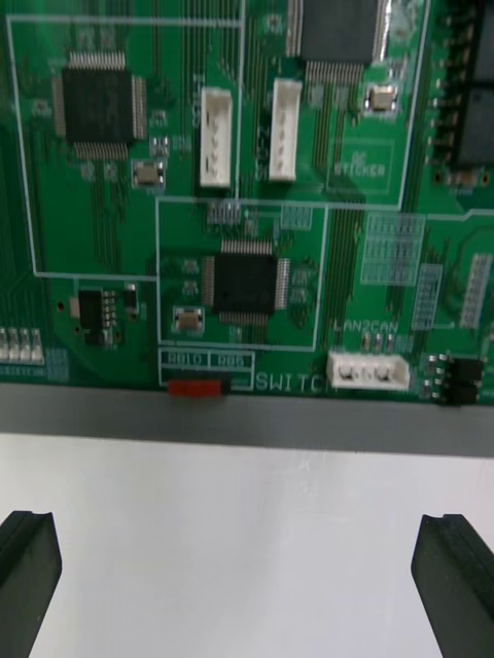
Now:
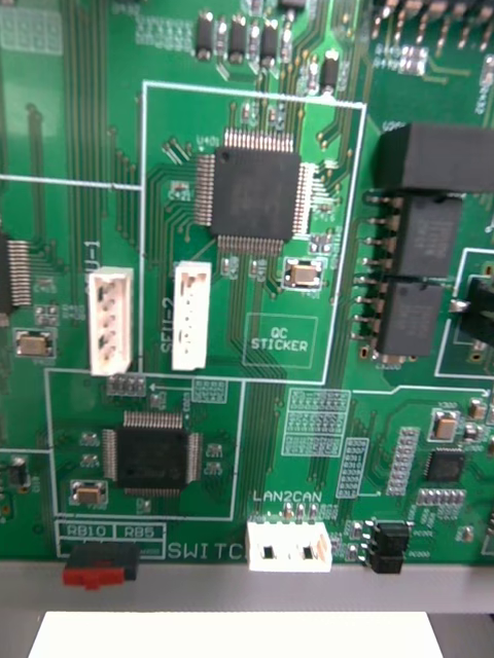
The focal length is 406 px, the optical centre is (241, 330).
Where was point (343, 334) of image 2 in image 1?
[417, 158]
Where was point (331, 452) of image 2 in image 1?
[407, 281]
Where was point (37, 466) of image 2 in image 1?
[145, 293]
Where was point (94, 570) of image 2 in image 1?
[195, 382]
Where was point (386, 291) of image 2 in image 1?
[460, 102]
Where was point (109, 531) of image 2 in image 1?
[204, 359]
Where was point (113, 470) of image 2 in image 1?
[210, 295]
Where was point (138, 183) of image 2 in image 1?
[239, 18]
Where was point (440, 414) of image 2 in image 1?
out of view
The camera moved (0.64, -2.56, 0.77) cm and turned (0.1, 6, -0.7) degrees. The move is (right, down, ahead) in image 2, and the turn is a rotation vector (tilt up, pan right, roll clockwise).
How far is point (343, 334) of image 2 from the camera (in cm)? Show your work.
Match in image 1: (417, 158)
Lens distortion: small
With the camera's turn undone = (417, 158) rotated by (-0.1, -6, 0.7) degrees = (370, 167)
Disparity in y = 167 − 334 = -167 px
Pixels from centre = 167 − 330 = -163 px
Depth = (focal length × move down − pixels from centre × move ahead) / disparity = (406 × (-2.56) − (-163) × 0.77) / (-167) = (-1039.36 − (-125.51)) / (-167) = -913.85 / (-167) = 5.5 cm
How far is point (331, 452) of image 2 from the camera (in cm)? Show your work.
Match in image 1: (407, 281)
Lens distortion: small
With the camera's turn undone = (407, 281) rotated by (-0.1, -6, 0.7) degrees = (360, 285)
Disparity in y = 285 − 452 = -167 px
Pixels from centre = 285 − 330 = -45 px
Depth = (focal length × move down − pixels from centre × move ahead) / disparity = (406 × (-2.56) − (-45) × 0.77) / (-167) = (-1039.36 − (-34.65)) / (-167) = -1004.71 / (-167) = 6.0 cm
